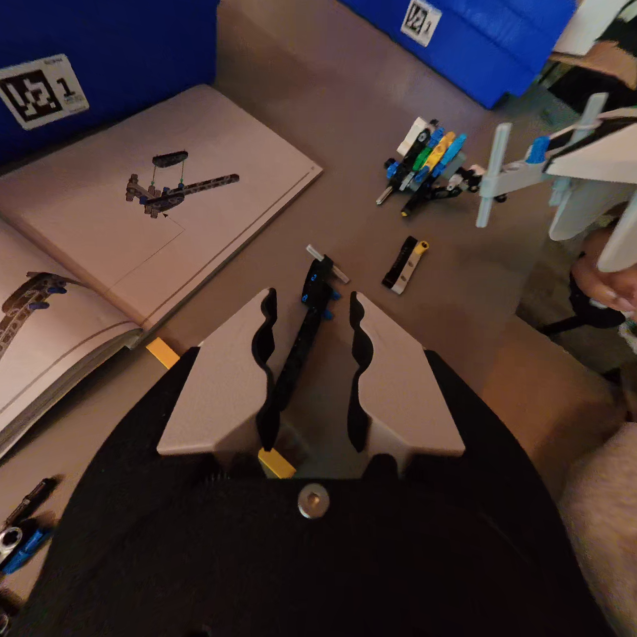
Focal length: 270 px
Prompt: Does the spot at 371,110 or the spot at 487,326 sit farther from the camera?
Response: The spot at 371,110.

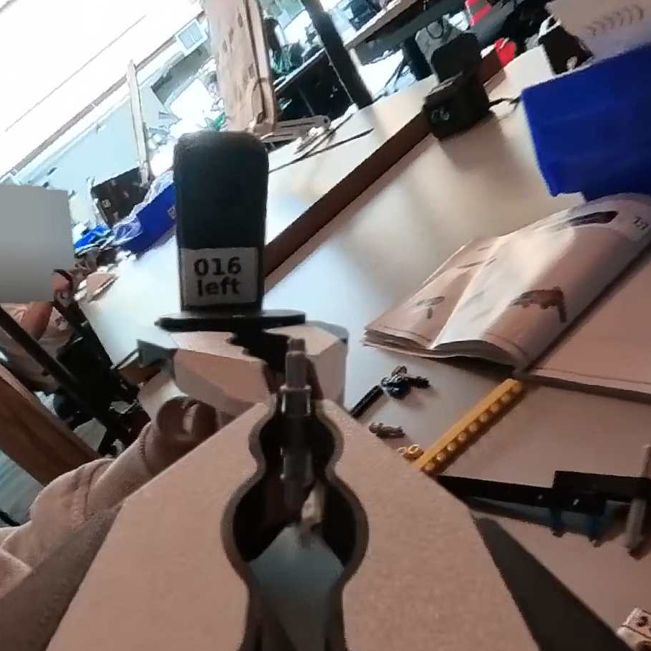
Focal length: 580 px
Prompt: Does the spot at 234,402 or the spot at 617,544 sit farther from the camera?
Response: The spot at 617,544.

